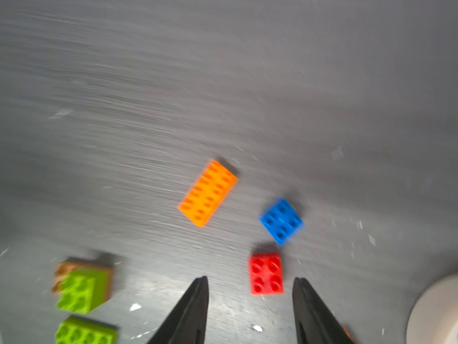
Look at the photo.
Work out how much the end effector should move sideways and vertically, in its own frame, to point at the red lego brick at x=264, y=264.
right: 0.6 cm / down: 6.5 cm
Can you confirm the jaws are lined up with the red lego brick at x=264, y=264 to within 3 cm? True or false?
false
